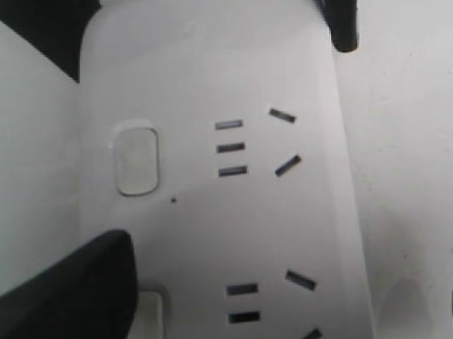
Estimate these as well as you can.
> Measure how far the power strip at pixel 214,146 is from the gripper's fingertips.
4.0 cm
